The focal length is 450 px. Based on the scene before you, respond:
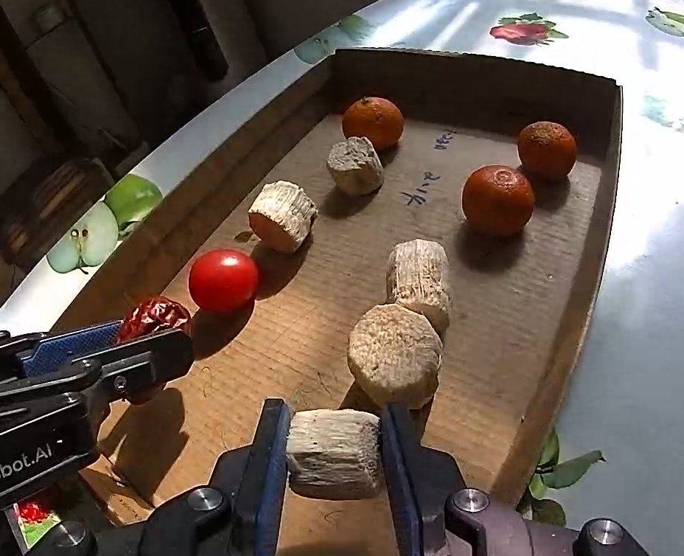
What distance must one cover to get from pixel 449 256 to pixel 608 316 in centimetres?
7.5

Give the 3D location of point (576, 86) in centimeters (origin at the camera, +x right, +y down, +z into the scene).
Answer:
(13.6, -11.2, 22.0)

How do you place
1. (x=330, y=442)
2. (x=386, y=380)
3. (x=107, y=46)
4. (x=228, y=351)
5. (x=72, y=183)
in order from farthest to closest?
(x=107, y=46) → (x=72, y=183) → (x=228, y=351) → (x=386, y=380) → (x=330, y=442)

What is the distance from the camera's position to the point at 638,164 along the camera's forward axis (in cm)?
21.1

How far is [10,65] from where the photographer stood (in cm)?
127.5

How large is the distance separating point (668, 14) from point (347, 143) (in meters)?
0.43

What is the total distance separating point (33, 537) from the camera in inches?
5.34

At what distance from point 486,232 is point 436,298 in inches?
2.30

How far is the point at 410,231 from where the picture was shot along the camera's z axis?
0.700 feet

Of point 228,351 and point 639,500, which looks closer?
point 639,500

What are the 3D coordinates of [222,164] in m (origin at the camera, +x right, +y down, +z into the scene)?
(-0.070, -0.067, 0.255)

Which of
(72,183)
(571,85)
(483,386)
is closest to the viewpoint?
(483,386)

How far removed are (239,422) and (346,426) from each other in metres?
0.07

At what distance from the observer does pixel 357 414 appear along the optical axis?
0.12m

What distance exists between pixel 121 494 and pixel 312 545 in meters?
0.07

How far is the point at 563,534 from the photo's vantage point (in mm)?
68

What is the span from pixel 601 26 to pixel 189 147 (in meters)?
0.39

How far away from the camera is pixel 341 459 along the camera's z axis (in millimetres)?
103

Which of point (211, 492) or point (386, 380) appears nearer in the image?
point (211, 492)

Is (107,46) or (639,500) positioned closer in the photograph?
(639,500)

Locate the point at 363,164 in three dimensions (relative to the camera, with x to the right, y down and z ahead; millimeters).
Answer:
(11, -58, 226)

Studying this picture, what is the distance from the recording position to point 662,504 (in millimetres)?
112

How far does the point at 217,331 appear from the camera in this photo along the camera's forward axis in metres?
0.20
